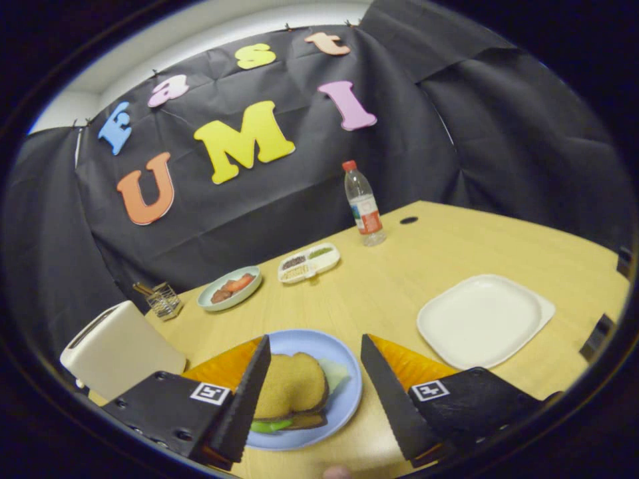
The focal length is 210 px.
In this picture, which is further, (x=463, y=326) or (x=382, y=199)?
(x=382, y=199)

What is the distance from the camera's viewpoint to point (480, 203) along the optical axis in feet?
2.65

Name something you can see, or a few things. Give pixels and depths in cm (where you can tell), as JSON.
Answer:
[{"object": "white tray", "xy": [478, 319], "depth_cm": 17.1}, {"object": "divided tray", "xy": [308, 263], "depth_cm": 53.3}, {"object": "counter", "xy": [395, 286], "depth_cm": 32.0}, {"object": "leafy greens", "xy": [273, 424]}, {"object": "toaster", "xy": [115, 349]}, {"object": "water bottle", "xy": [364, 205]}]

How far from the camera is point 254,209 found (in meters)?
0.79

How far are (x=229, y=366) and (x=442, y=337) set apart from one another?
205 mm

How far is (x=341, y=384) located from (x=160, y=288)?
0.62m

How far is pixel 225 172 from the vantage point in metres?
0.74

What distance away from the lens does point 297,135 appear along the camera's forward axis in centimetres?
75.7

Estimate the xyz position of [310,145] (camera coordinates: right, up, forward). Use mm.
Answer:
(-36, 427, 771)

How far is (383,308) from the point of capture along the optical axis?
11.07 inches

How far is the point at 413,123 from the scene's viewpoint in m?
0.77

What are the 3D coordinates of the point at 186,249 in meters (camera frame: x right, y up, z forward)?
(-0.548, -0.043, 0.757)

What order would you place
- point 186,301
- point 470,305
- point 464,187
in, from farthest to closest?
point 464,187 > point 186,301 > point 470,305

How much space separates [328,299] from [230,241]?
572 mm

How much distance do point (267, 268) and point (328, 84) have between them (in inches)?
36.25

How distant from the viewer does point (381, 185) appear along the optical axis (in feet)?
2.81

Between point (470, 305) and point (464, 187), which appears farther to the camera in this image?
point (464, 187)

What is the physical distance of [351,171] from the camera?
0.47 m
